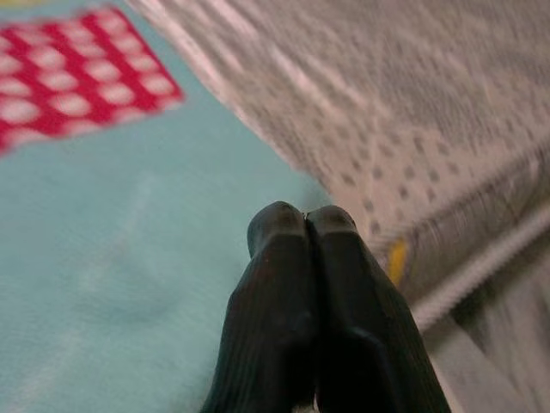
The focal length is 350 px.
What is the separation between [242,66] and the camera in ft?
0.87

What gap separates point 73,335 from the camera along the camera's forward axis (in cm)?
11.5

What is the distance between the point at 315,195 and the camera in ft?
0.60

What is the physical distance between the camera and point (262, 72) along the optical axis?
0.26 metres

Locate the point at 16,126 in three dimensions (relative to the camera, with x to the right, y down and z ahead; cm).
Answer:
(-13.7, -4.0, 18.4)

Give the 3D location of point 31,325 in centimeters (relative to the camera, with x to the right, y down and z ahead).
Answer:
(-8.3, 4.2, 11.8)

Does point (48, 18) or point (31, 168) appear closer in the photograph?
point (31, 168)

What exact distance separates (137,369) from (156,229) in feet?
0.19

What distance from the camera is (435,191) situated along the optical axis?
20.4 centimetres

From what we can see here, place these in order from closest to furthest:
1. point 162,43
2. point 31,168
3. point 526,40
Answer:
point 31,168 < point 162,43 < point 526,40

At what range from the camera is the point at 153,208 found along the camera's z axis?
0.513 ft

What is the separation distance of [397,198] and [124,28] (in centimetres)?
23.8

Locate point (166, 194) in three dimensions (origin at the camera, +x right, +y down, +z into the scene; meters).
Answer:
(-0.051, -0.004, 0.164)

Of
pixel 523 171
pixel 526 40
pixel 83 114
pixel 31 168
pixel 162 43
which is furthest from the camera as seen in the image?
pixel 526 40

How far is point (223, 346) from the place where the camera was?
0.06 m

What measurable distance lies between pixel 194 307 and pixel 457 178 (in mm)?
176

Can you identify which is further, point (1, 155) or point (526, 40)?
point (526, 40)

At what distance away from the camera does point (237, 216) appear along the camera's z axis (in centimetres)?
15.6

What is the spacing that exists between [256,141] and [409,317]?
0.16 meters

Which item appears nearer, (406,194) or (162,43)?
(406,194)

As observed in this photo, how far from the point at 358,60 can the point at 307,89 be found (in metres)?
0.07

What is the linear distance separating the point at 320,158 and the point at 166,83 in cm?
11.4

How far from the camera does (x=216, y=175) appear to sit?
178mm
